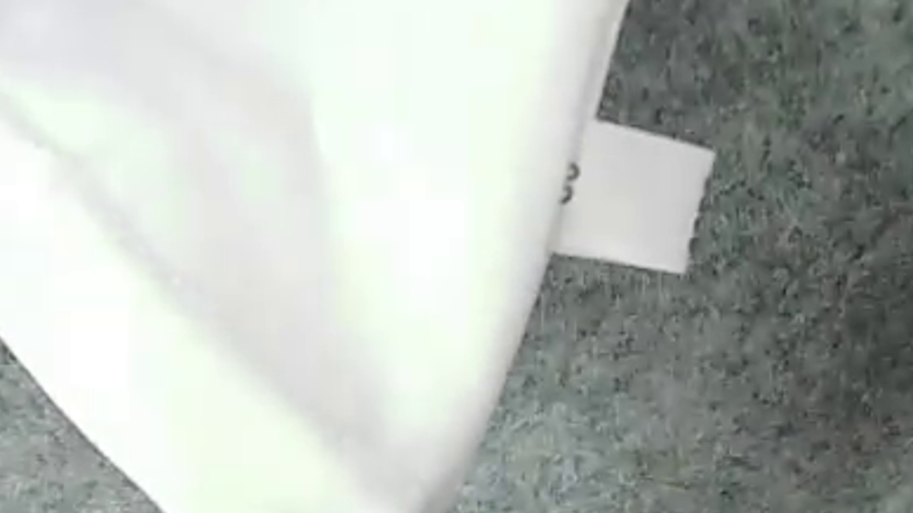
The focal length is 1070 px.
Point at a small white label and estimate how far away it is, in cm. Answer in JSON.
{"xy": [631, 191], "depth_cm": 17.4}
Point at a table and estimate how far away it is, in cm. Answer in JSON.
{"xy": [902, 382], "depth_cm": 20.4}
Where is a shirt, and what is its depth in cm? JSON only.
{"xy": [222, 170], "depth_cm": 15.3}
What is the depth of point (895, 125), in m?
0.18
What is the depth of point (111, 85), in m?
0.15
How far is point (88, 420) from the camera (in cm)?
17.2
